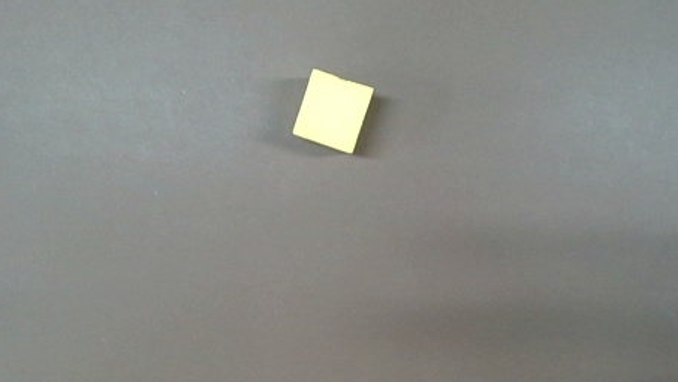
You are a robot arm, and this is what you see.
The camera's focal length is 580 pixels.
- estimated width of the yellow cube at (336,104): 58 mm
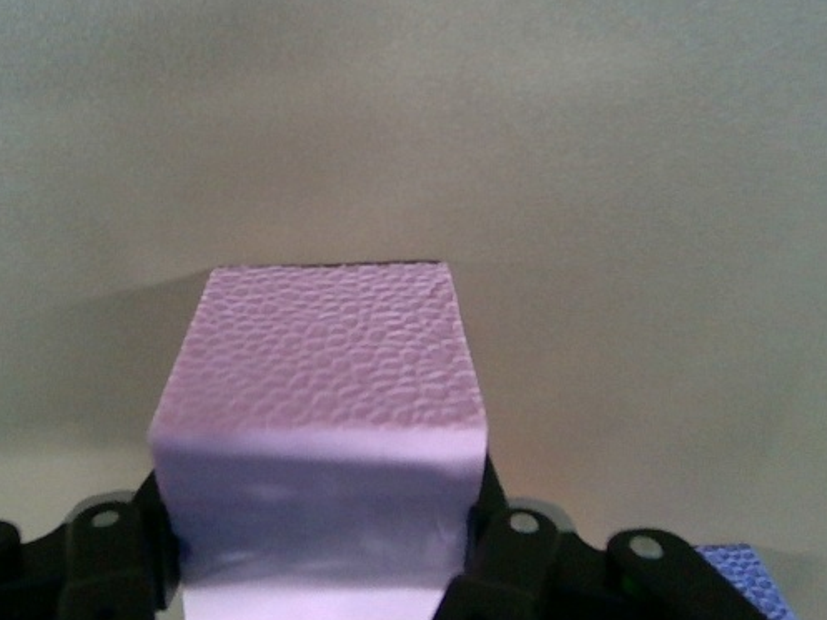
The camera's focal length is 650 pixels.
- estimated width of the pale lilac-pink block: 59 mm
